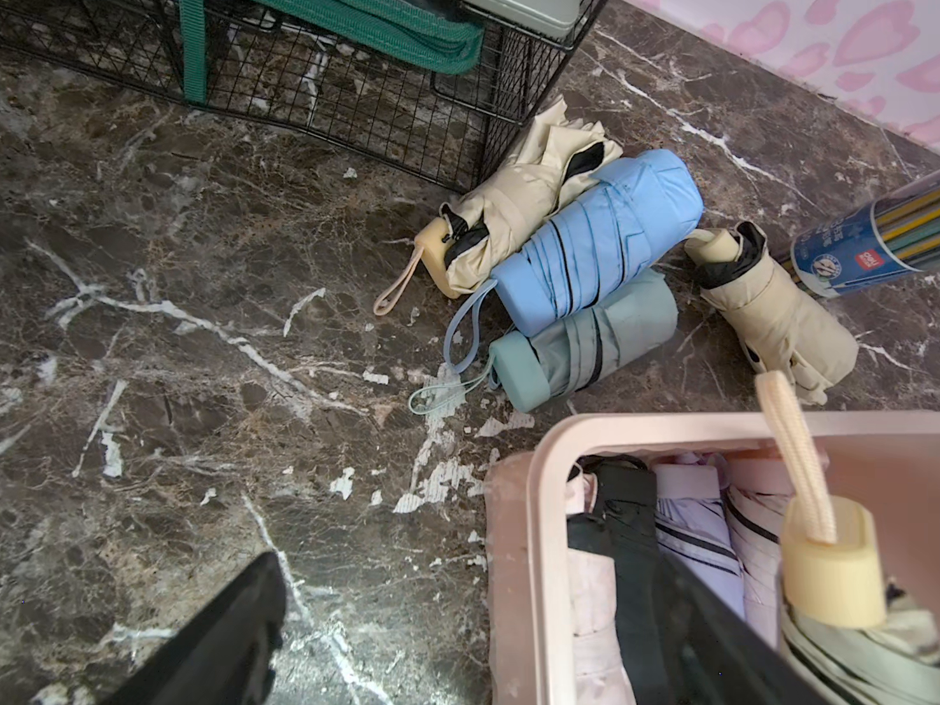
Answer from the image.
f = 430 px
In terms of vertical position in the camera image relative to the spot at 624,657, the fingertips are further up.
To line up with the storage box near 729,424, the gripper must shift right.
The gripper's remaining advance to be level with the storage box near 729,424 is 4.0 in.
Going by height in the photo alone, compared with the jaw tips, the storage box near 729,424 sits higher.
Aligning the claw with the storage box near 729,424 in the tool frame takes 5.0 in right and 1.6 in down.
